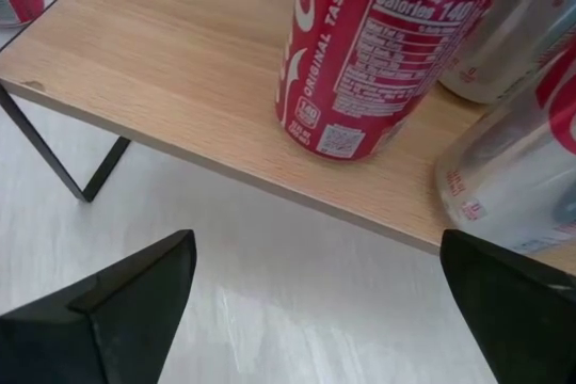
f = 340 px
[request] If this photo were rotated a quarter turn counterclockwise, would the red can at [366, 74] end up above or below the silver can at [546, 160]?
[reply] below
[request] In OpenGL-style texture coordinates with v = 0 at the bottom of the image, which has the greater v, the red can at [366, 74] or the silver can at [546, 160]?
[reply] the red can
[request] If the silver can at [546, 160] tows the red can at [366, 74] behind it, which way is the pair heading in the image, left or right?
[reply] right
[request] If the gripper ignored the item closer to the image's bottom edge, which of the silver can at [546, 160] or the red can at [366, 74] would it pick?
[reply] the red can
